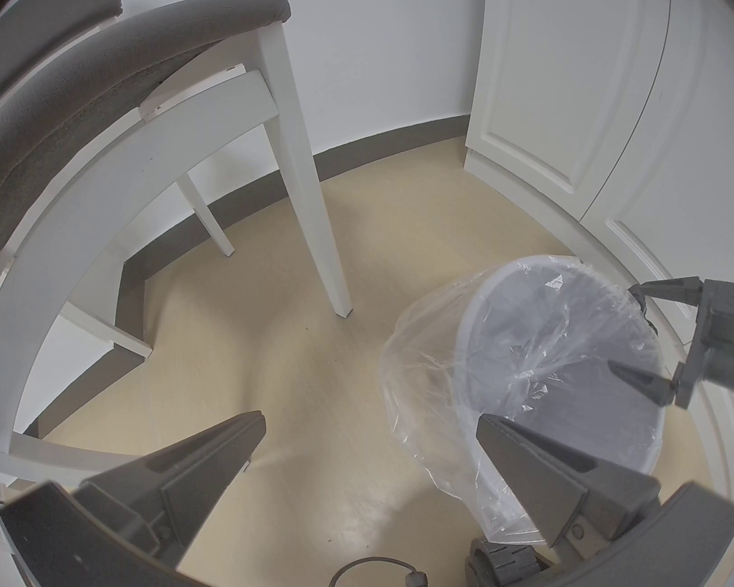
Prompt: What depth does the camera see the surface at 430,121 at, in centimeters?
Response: around 72 centimeters

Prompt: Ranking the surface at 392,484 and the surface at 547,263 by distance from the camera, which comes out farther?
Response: the surface at 392,484

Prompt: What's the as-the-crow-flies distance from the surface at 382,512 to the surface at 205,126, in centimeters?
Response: around 47 centimeters

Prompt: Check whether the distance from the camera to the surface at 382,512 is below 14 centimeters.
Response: no

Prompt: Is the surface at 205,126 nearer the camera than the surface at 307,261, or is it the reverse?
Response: the surface at 205,126

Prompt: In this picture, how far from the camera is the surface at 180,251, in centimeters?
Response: around 57 centimeters

